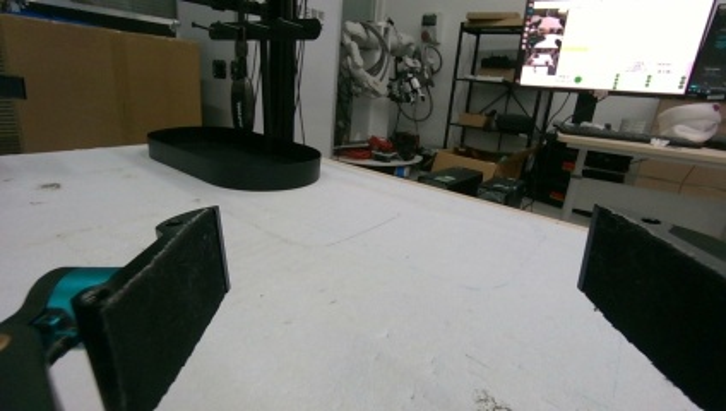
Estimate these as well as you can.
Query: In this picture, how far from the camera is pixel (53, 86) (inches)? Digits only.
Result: 62.1
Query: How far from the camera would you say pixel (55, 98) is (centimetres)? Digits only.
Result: 159.5
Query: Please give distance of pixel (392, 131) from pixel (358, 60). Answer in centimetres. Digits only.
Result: 90.7
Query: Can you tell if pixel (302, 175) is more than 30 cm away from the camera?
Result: yes
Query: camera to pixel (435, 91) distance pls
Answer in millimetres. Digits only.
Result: 3300
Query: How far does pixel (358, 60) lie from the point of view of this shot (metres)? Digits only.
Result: 2.785
